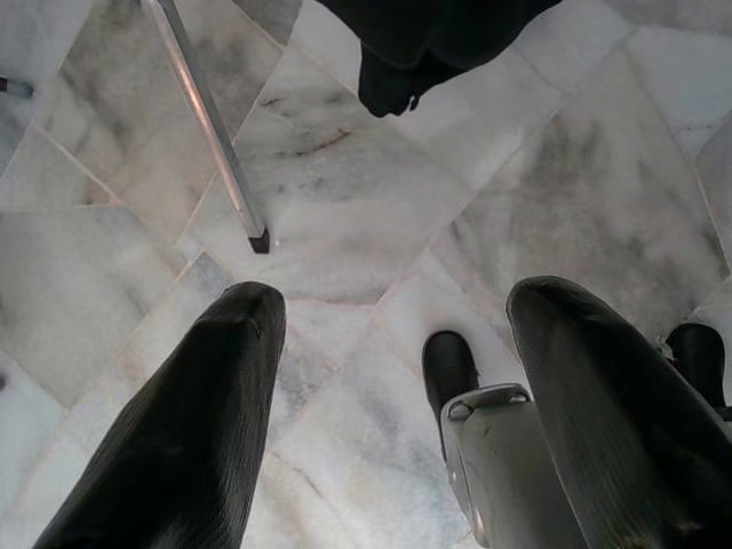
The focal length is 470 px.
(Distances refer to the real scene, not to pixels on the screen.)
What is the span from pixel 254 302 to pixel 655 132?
0.703 m

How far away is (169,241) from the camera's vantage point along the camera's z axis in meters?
0.694

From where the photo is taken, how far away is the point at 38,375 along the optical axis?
718 millimetres

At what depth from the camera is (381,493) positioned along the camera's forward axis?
0.653m

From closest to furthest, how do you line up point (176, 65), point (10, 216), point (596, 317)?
point (596, 317), point (176, 65), point (10, 216)

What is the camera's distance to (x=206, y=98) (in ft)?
1.571

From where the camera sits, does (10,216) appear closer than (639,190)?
No

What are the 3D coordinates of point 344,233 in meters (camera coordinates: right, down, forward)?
(-0.037, -0.056, 0.666)

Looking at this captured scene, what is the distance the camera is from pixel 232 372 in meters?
0.067

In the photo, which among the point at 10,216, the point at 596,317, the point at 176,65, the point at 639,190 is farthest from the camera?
the point at 10,216

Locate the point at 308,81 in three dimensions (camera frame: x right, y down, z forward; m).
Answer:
(-0.091, -0.278, 0.675)

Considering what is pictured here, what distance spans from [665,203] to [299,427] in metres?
0.591

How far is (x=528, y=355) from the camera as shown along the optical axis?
94 mm

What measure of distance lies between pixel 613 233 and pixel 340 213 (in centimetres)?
37.5

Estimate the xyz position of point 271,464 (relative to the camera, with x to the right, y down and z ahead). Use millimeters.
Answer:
(-143, 277, 671)

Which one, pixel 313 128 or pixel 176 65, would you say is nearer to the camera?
pixel 176 65

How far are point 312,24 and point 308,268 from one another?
35.4cm

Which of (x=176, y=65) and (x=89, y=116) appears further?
(x=89, y=116)

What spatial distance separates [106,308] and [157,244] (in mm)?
127

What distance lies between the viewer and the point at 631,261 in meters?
0.625

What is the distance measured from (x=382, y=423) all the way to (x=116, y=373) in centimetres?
40.9

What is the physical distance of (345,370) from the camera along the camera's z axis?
66.1 cm

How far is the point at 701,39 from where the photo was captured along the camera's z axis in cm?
62.3
